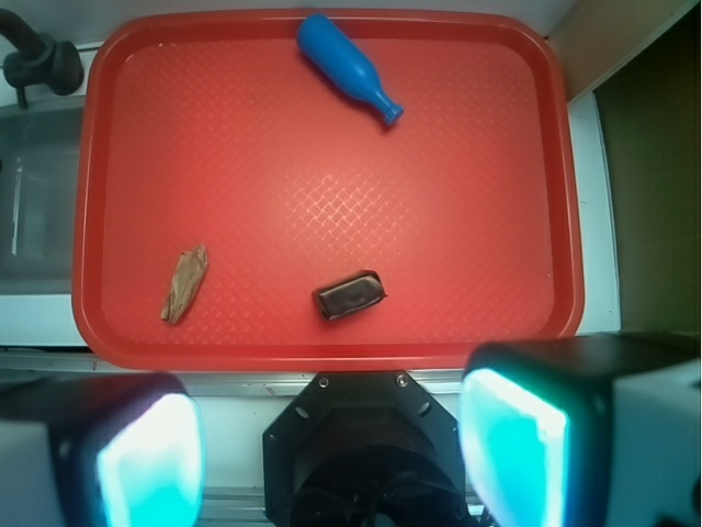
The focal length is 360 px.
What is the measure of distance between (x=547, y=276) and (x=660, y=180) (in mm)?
110

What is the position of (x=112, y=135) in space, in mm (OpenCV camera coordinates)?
(-190, -114, 299)

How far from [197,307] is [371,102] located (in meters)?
0.218

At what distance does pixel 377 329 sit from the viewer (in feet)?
0.949

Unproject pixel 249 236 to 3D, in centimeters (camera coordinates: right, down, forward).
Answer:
(-6.8, -2.6, 29.4)

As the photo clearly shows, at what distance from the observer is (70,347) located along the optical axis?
286 millimetres

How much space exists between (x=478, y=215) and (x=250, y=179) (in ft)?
0.626

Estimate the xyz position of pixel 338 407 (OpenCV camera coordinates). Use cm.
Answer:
(0.4, 9.9, 25.7)

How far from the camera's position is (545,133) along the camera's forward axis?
30.1cm

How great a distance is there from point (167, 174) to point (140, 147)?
1.34 inches

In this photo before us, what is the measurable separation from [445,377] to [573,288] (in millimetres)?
125

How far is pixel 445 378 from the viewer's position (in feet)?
0.929

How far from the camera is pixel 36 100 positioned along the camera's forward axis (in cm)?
30.2

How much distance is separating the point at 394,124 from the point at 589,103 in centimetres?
18.3

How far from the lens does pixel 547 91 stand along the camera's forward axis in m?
0.299

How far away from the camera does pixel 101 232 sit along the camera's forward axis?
0.956ft

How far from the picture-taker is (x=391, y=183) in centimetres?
29.9

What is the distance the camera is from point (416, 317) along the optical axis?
0.952ft
